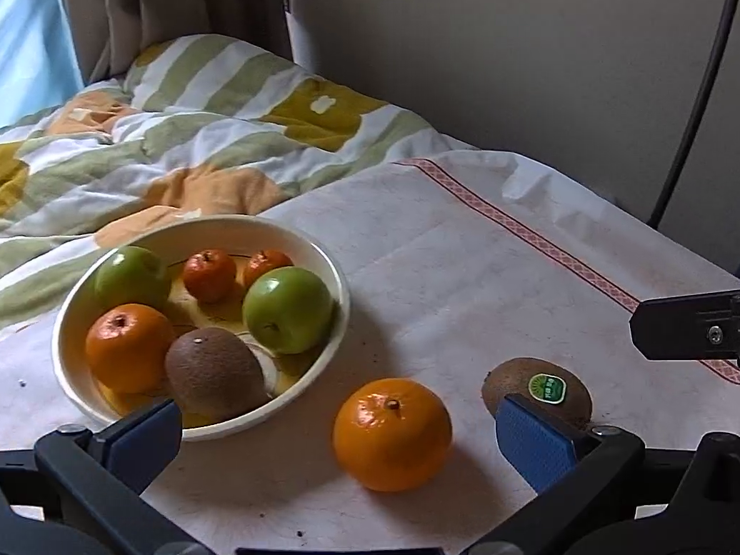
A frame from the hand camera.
1. What are the camera-frame x, y, z coordinates of the small green apple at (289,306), in mm? The axes are x right, y down, z forward.
[-30, 14, 314]
2. where is the brown kiwi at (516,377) relative to the camera? answer as x, y, z in mm, using x right, y down, z forward.
[99, 54, 286]
